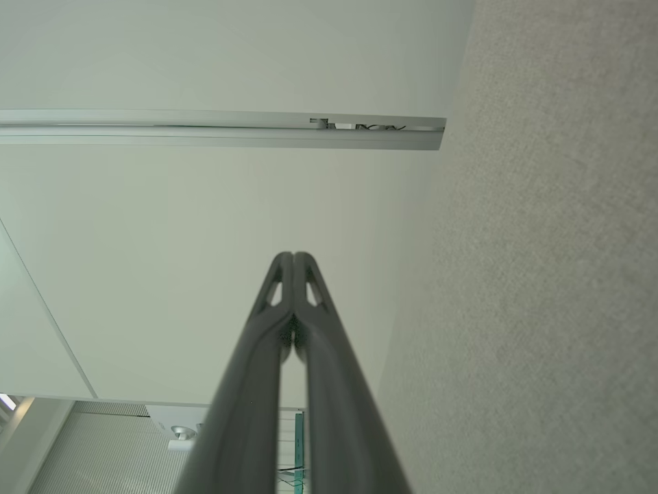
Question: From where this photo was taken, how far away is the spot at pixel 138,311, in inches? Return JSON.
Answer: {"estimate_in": 35.0}

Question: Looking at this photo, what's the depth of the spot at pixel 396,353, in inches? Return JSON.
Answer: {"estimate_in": 19.2}

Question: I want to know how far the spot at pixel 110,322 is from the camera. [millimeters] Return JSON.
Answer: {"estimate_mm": 909}

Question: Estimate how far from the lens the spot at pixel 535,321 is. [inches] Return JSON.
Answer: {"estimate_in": 8.1}

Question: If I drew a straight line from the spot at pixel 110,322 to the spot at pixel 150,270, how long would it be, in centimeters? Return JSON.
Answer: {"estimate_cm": 25.6}

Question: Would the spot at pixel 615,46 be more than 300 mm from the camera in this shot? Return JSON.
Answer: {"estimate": false}

